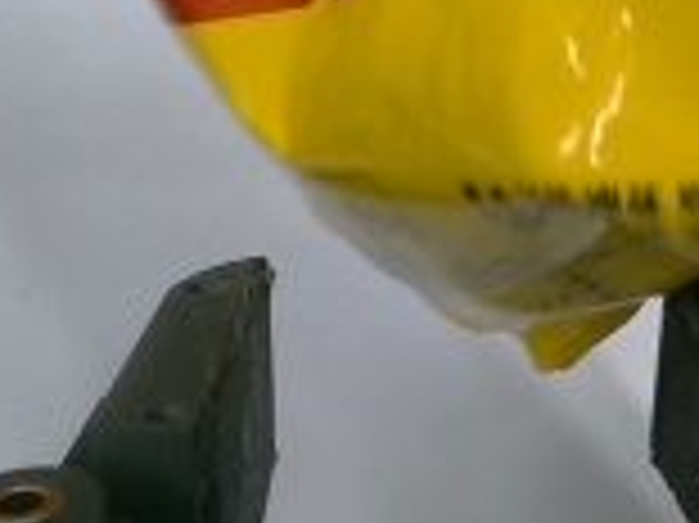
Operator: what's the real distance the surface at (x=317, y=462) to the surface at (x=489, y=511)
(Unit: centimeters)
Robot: 3.2 cm.
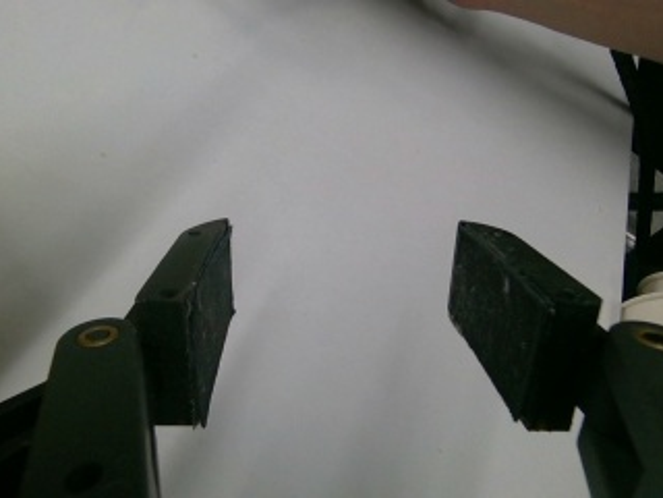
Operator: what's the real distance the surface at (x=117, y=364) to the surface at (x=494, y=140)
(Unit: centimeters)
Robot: 27.0 cm.
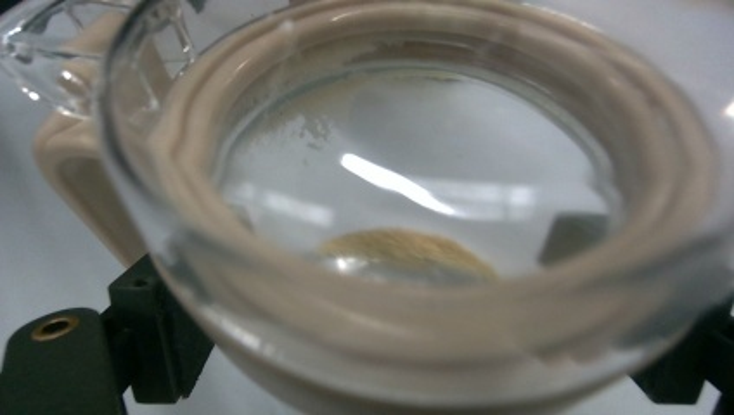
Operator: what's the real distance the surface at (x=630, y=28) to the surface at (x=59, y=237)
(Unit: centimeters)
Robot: 33.9 cm.
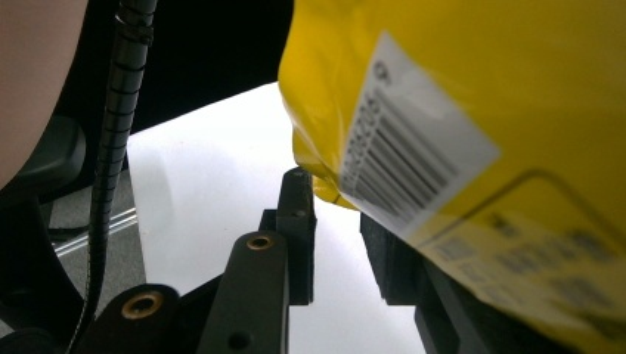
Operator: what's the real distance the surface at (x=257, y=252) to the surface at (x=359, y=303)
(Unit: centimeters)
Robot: 16.3 cm.
